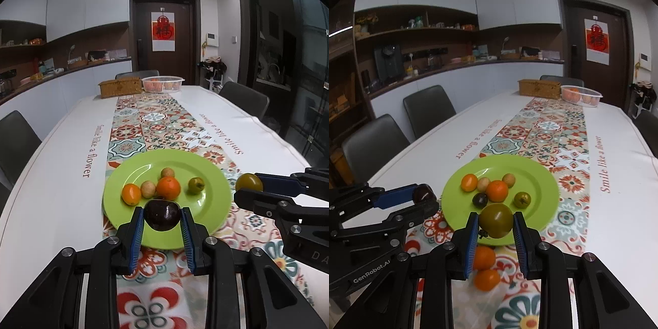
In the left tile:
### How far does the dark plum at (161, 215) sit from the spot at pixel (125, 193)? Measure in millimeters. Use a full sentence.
The distance from the spot at pixel (125, 193) to the dark plum at (161, 215) is 139 mm.

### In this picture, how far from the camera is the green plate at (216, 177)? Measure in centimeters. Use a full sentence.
Relative to the camera, the green plate at (216, 177) sits at a depth of 27.8 cm.

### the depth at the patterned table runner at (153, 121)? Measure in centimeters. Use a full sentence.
The distance between the lens and the patterned table runner at (153, 121) is 51.4 cm.

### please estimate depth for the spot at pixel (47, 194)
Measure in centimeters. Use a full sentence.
From the lens, the spot at pixel (47, 194) is about 26.6 cm away.

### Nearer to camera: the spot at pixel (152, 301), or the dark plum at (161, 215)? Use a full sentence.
Comparing the spot at pixel (152, 301) with the dark plum at (161, 215), the nearer to the camera is the dark plum at (161, 215).

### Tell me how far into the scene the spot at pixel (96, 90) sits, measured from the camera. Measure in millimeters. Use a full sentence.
The spot at pixel (96, 90) has a depth from the camera of 1587 mm.

